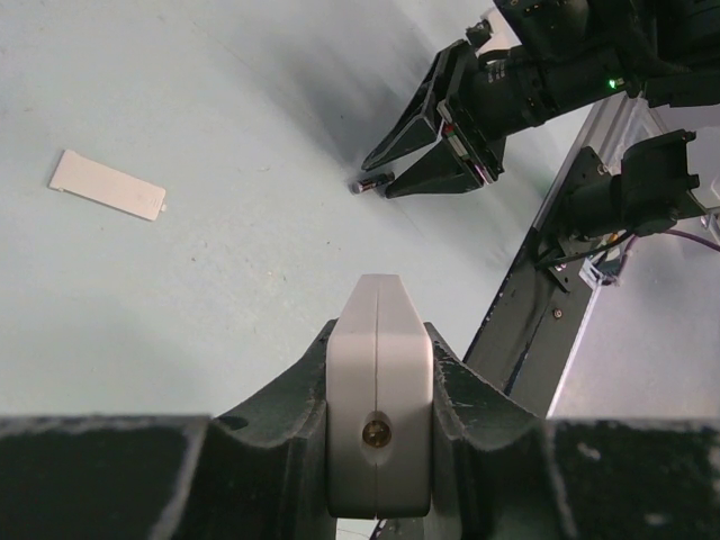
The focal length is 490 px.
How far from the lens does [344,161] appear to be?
41.9 cm

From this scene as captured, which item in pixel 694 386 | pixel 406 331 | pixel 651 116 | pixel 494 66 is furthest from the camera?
pixel 651 116

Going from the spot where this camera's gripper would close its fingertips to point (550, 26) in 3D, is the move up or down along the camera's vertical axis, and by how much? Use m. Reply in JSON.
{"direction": "up", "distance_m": 0.164}

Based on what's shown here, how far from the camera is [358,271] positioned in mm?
407

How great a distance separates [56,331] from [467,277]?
335 millimetres

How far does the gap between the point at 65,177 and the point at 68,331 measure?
95 millimetres

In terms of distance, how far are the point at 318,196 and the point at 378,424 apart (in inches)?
12.94

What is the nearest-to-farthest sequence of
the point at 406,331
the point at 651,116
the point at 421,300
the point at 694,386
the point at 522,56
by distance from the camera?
the point at 406,331 → the point at 522,56 → the point at 421,300 → the point at 694,386 → the point at 651,116

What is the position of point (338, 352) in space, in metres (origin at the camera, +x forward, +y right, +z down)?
(0.091, -0.004, 0.016)

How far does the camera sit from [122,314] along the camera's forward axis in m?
0.31

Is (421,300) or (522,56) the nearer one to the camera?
(522,56)

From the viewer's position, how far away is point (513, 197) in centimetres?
52.5

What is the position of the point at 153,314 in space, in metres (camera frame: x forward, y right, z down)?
(0.322, -0.134, 0.029)

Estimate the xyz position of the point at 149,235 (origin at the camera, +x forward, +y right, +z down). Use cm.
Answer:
(32.9, -13.9, -2.3)

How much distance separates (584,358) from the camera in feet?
1.77

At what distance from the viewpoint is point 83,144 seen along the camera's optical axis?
1.044 feet

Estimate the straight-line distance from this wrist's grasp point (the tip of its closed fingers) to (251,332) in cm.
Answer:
22.2

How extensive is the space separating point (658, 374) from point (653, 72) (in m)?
0.47

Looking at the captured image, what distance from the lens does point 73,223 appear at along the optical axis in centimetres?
30.8

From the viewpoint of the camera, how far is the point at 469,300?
0.47 metres

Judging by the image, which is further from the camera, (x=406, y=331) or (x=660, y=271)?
(x=660, y=271)

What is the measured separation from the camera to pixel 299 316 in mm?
374

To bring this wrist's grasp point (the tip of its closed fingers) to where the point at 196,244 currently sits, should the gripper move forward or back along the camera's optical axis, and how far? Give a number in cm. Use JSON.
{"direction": "forward", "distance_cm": 19.4}

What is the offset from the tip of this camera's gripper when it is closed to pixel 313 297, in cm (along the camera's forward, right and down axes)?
(23.3, -4.4, 0.2)

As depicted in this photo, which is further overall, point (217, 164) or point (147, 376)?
point (217, 164)

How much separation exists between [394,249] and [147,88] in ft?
0.74
